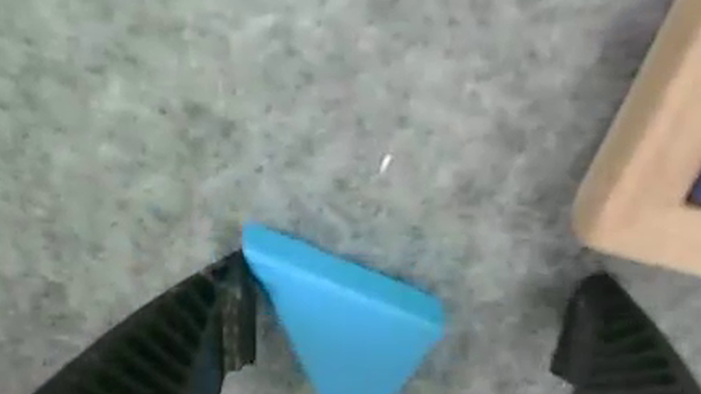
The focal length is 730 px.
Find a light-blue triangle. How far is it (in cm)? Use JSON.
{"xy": [343, 323], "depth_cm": 11.4}
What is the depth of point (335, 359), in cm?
11.7
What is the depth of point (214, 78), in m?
0.10
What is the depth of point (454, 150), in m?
0.11
